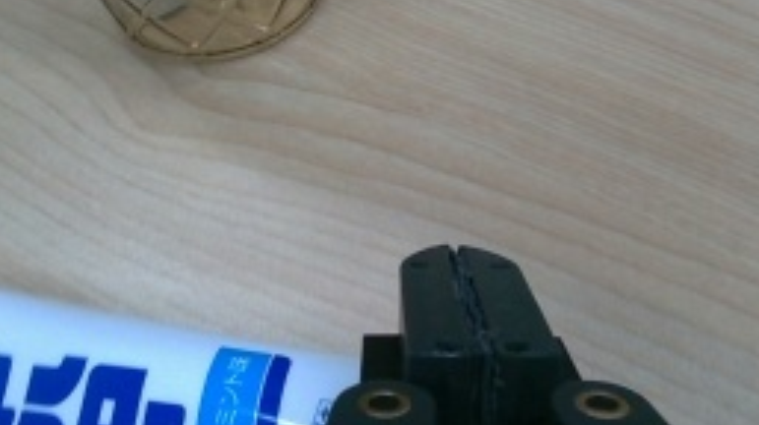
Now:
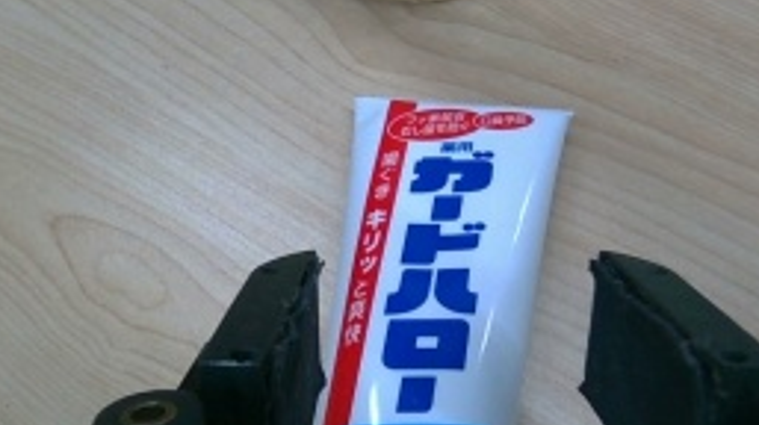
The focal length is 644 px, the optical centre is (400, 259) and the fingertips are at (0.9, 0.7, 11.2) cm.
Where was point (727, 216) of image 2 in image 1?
[539, 268]
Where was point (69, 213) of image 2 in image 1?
out of view
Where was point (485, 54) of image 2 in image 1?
[279, 111]
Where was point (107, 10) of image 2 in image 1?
out of view
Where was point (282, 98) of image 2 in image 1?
[50, 172]
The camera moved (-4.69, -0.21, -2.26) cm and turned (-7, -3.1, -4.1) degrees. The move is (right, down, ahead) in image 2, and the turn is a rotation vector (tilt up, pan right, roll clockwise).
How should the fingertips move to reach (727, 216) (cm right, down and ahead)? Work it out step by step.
Match in image 1: (539, 268)
Lens distortion: small
Without the rotation = (539, 268) rotated by (7, 3.1, 4.1) degrees = (579, 200)
Shift in x = 579 − 727 = -148 px
Pixels from centre = 579 − 400 = 179 px
Depth = (focal length × move right − pixels from centre × move ahead) / shift = (644 × (-4.69) − 179 × (-2.26)) / (-148) = (-3020.36 − (-404.54)) / (-148) = -2615.82 / (-148) = 17.7 cm
Right of the camera = (x − centre x) × depth / focal length = (727 − 400) × 17.7 / 644 = 9.0 cm
Down from the camera = (y − centre y) × depth / focal length = (216 − 259) × 17.7 / 644 = -1.2 cm
Offset = (right, down, depth) − fingertips = (9.0, -1.2, 17.7) − (0.9, 0.7, 11.2) = (8.1, -1.9, 6.5) cm
Between the fingers? no
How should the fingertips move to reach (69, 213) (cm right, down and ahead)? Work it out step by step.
Match in image 1: out of view, so can't triangulate
Depth ≈ 18.7 cm
Right of the camera = (x − centre x) × depth / focal length = (69 − 400) × 18.7 / 644 = -9.6 cm
Down from the camera = (y − centre y) × depth / focal length = (213 − 259) × 18.7 / 644 = -1.3 cm
Offset = (right, down, depth) − fingertips = (-9.6, -1.3, 18.7) − (0.9, 0.7, 11.2) = (-10.5, -2.0, 7.5) cm
Between the fingers? no
